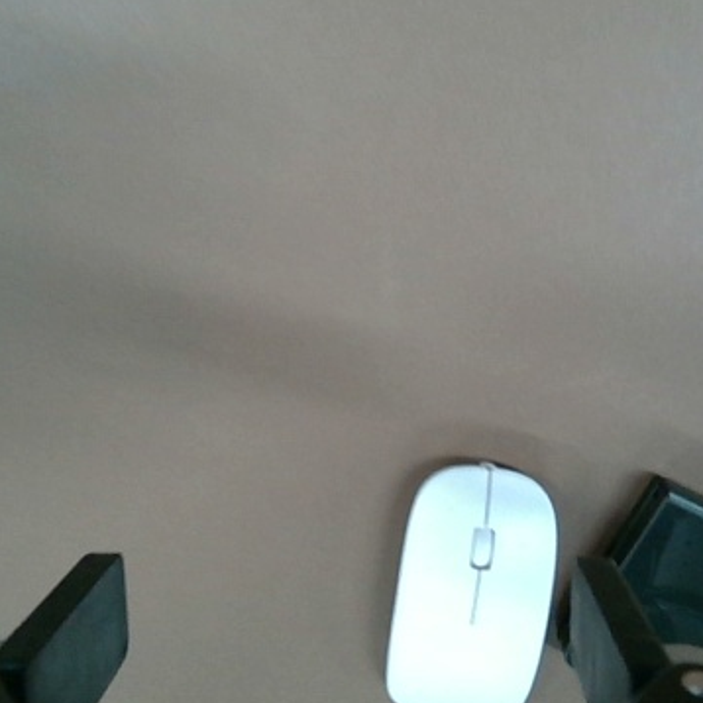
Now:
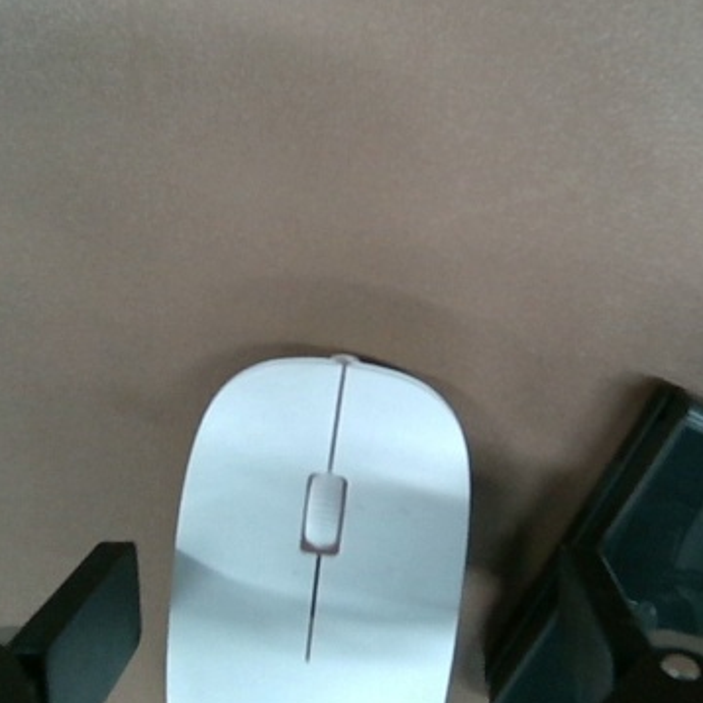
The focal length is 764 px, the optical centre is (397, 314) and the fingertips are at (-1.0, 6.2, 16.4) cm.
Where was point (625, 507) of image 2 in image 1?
[632, 549]
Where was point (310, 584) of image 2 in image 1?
[474, 585]
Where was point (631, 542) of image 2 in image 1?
[637, 565]
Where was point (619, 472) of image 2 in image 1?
[630, 527]
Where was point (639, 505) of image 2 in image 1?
[640, 548]
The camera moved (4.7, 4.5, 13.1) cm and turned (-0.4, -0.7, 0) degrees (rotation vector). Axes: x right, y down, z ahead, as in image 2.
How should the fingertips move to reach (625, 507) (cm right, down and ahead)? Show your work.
Match in image 1: (632, 549)
Lens distortion: small, but the point shifts too little to triangulate reliably
Depth by eye ≈ 14.6 cm
Right of the camera = (x − centre x) × depth / focal length = (625 − 397) × 14.6 / 764 = 4.4 cm
Down from the camera = (y − centre y) × depth / focal length = (507 − 314) × 14.6 / 764 = 3.7 cm
From the fingertips = (right, down, depth) − fingertips = (4.4, 3.7, 14.6) − (-1.0, 6.2, 16.4) = (5.4, -2.5, -1.8) cm
If I closed now, would that point be between the fingertips? no
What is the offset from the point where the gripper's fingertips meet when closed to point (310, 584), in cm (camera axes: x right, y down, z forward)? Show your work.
Match in image 1: (474, 585)
Lens distortion: small
Without the rotation = (474, 585) rotated by (0.4, 0.7, 0) degrees = (483, 579)
Disparity in x = 483 − 310 = 173 px
Pixels from centre = 483 − 397 = 86 px
Depth = (focal length × move right − pixels from centre × move ahead) / disparity = (764 × 4.7 − 86 × 13.1) / 173 = (3590.8 − 1126.6) / 173 = 2464.2 / 173 = 14.2 cm
Right of the camera = (x − centre x) × depth / focal length = (310 − 397) × 14.2 / 764 = -1.6 cm
Down from the camera = (y − centre y) × depth / focal length = (584 − 314) × 14.2 / 764 = 5.0 cm
From the fingertips = (right, down, depth) − fingertips = (-1.6, 5.0, 14.2) − (-1.0, 6.2, 16.4) = (-0.6, -1.2, -2.2) cm
If I closed now, would that point be between the fingertips? maybe
